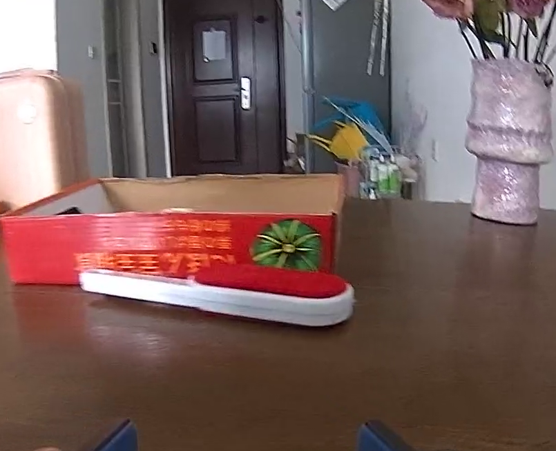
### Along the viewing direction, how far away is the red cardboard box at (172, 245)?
Roughly 43.8 centimetres.

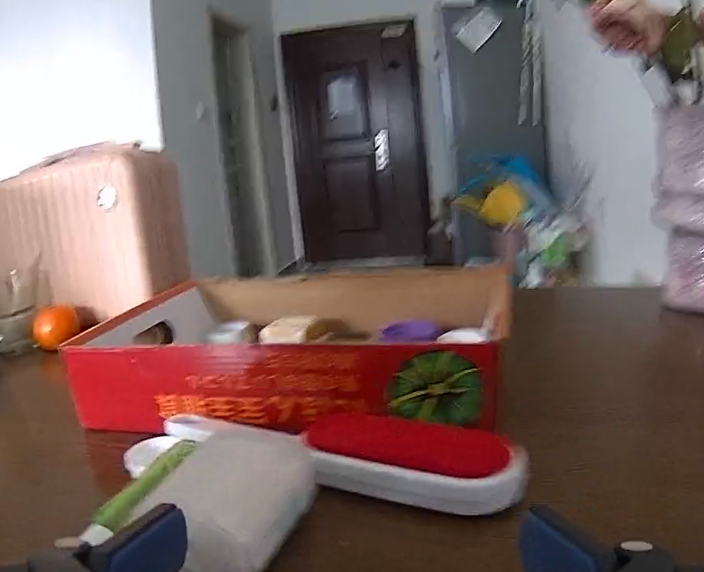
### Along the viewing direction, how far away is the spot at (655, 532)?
Roughly 24.0 centimetres.

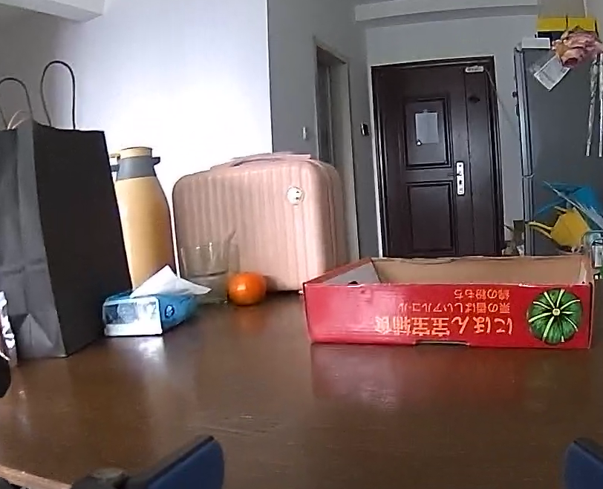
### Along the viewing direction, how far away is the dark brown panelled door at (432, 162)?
Roughly 509.8 centimetres.

